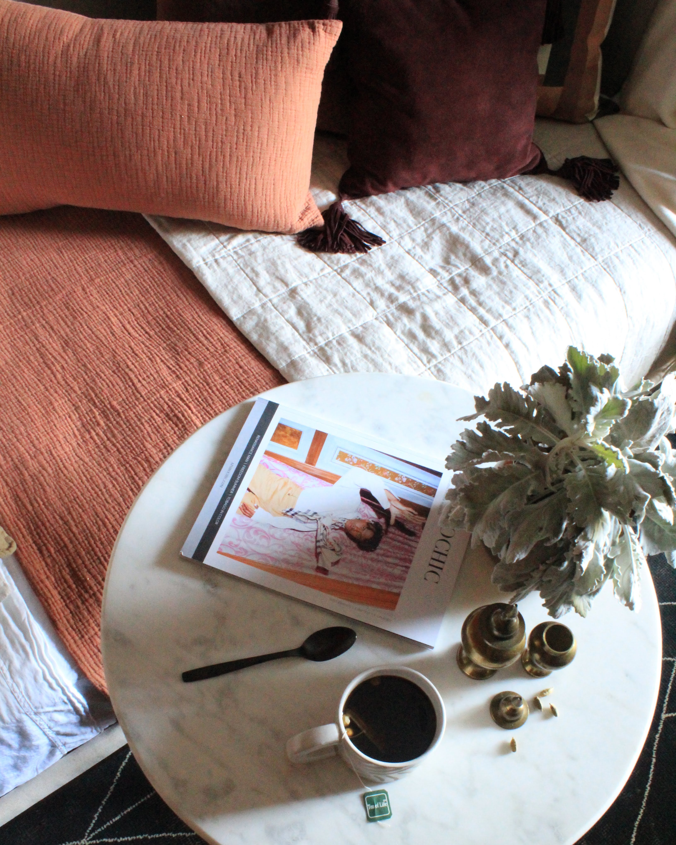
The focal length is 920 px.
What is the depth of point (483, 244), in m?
1.310
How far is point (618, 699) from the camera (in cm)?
81.6
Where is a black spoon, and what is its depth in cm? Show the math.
Pixel: (307, 650)
Edges: (182, 679), (355, 636)
Span in the image = √((355 − 182)² + (679 − 636)²) = 178 px
Real span ≈ 16.0 cm
Depth = focal length × real span ÷ span in the image = 920 × 16.0 ÷ 178 = 82.7 cm
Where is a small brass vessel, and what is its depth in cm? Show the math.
Pixel: (491, 640)
Edges: (467, 676), (515, 604)
Span in the image = √((515 − 467)² + (676 − 604)²) = 87 px
Real span ≈ 7.6 cm
Depth = focal length × real span ÷ span in the image = 920 × 7.6 ÷ 87 = 80.4 cm
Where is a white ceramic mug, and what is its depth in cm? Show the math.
Pixel: (352, 754)
Edges: (293, 762), (442, 700)
Span in the image = √((442 − 293)² + (762 − 700)²) = 161 px
Real span ≈ 12.9 cm
Depth = focal length × real span ÷ span in the image = 920 × 12.9 ÷ 161 = 73.7 cm
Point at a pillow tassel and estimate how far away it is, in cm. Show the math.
Pixel: (586, 176)
Edges: (537, 165), (618, 183)
Span in the image = √((618 − 537)² + (183 − 165)²) = 83 px
Real span ≈ 12.6 cm
Depth = focal length × real span ÷ span in the image = 920 × 12.6 ÷ 83 = 139.7 cm
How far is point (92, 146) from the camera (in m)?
1.178
